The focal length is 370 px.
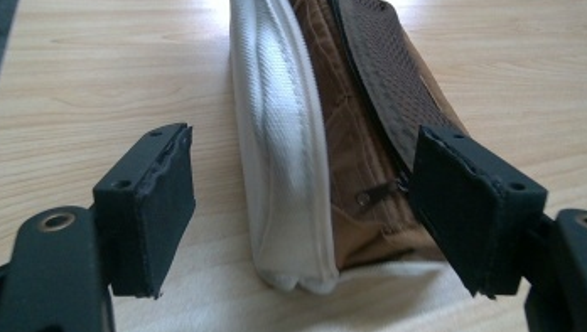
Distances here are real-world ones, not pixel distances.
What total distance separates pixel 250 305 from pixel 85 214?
0.107 metres

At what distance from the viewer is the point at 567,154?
0.856 feet

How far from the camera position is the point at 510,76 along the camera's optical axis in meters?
0.315

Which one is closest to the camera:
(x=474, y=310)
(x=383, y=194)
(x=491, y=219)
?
(x=491, y=219)

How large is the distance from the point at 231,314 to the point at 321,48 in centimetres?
15.2

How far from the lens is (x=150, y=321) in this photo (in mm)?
150

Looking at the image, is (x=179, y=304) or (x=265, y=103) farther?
(x=179, y=304)

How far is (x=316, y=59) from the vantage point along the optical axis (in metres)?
0.219

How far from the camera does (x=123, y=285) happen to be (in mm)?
77

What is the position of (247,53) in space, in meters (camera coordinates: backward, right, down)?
(-0.128, -0.016, -0.040)

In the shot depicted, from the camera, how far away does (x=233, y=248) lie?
176 millimetres

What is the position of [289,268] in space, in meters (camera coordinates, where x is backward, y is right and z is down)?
(-0.147, -0.002, 0.041)

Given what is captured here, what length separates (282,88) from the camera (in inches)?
4.86

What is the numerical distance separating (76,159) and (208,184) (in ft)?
0.238

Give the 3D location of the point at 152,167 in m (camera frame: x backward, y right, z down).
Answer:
(-0.081, -0.031, 0.000)

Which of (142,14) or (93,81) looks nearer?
(93,81)

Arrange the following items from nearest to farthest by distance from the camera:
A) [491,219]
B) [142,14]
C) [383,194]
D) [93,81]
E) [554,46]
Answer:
[491,219] < [383,194] < [93,81] < [142,14] < [554,46]

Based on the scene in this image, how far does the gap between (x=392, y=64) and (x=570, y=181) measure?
0.494ft

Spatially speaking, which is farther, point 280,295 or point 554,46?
point 554,46

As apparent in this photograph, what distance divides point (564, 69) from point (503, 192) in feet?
1.138

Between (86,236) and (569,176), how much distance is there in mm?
285

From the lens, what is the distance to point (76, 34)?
0.855 ft

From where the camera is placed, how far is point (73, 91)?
224 millimetres
